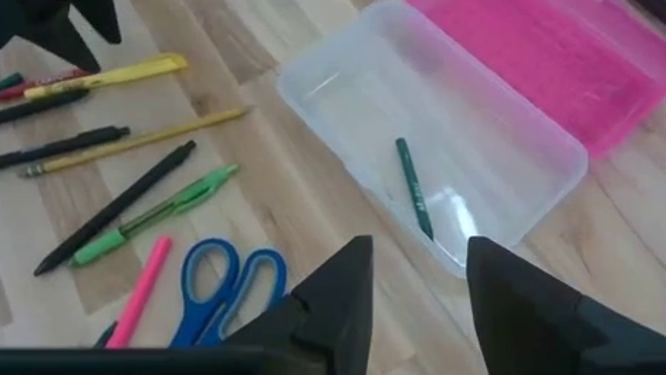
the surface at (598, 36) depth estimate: 37.9 cm.
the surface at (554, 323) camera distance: 6.3 cm.
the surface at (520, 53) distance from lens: 38.8 cm.
